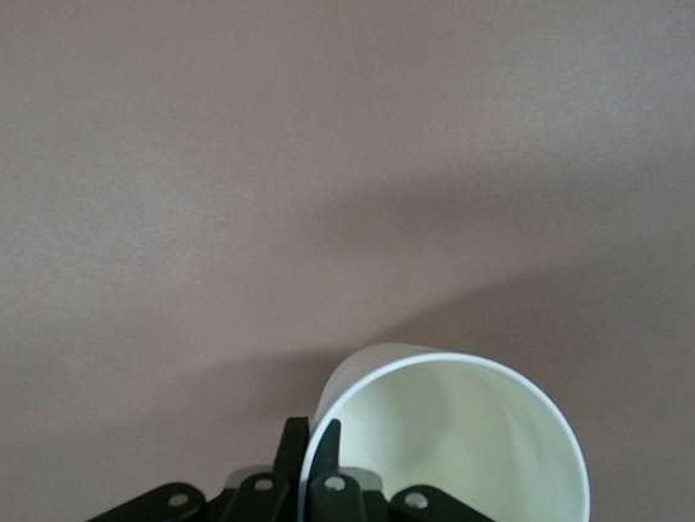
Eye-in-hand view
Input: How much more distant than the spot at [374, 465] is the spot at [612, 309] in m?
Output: Around 0.036m.
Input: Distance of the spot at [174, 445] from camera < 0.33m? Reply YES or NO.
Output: YES.
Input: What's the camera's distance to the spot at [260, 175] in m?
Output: Around 0.230m.
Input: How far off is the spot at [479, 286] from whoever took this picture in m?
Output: Around 0.240m.
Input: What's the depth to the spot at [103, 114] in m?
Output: Around 0.225m.
